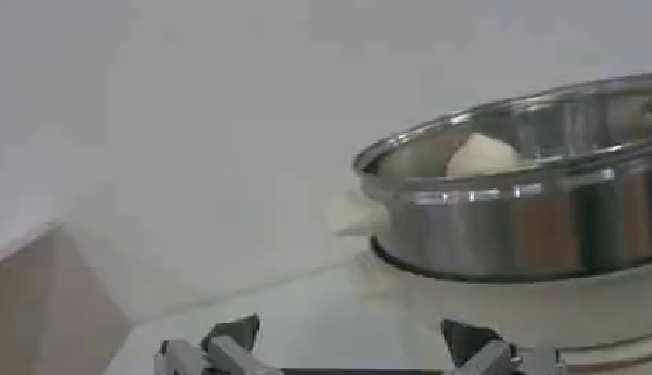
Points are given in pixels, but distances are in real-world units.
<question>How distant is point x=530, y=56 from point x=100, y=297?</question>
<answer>77.2 cm</answer>
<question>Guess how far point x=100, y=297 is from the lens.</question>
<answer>75.4 cm</answer>
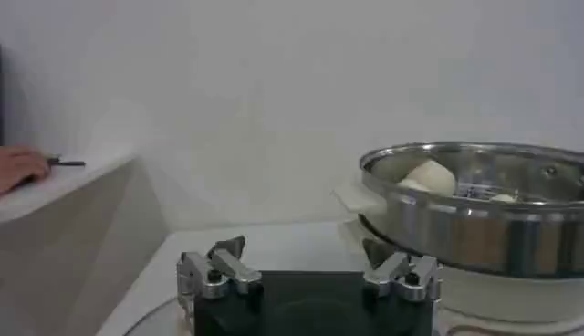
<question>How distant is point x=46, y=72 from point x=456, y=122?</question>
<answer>92.5 cm</answer>
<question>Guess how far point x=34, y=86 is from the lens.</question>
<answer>66.3 cm</answer>
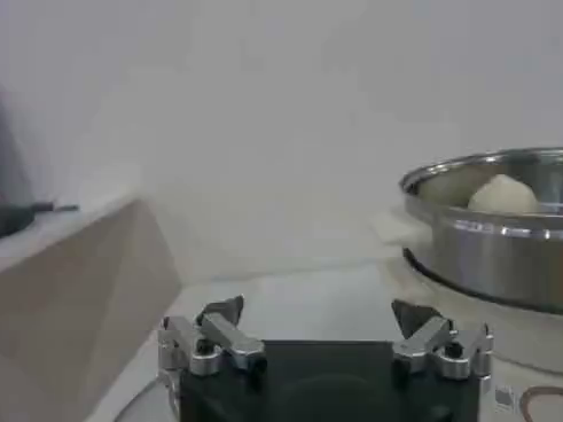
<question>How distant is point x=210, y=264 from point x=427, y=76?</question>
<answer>54.2 cm</answer>
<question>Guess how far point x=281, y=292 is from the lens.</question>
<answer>68.8 cm</answer>
